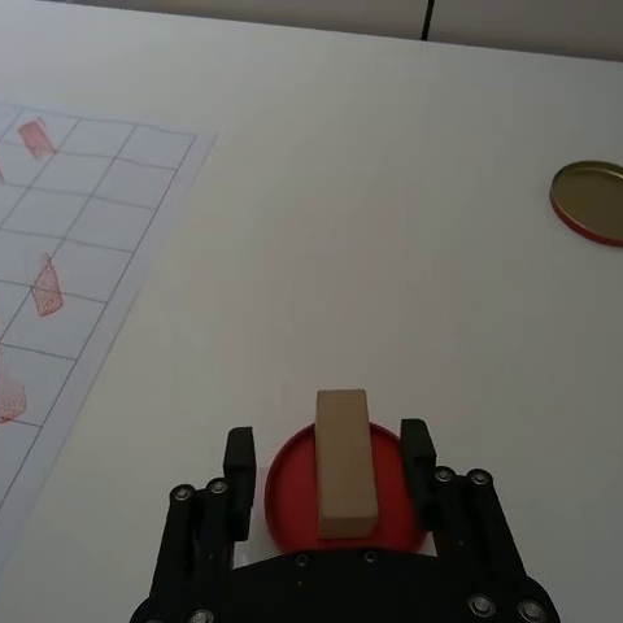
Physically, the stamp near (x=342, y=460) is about 4.8 centimetres in length.
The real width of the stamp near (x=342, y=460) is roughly 1.9 centimetres.
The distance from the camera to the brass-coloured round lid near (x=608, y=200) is 28.8 centimetres.
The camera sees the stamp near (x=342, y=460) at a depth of 17.4 centimetres.
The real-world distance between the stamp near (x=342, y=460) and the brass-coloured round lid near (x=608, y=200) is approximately 22.5 centimetres.
